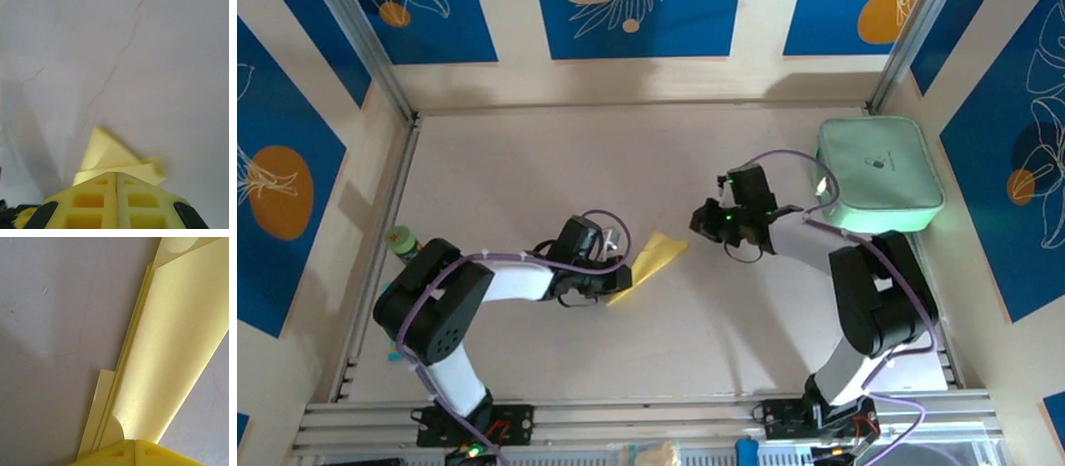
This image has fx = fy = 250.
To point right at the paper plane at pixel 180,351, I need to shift 2.1 cm to the right and 2.9 cm up.
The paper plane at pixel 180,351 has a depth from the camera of 11.0 cm.
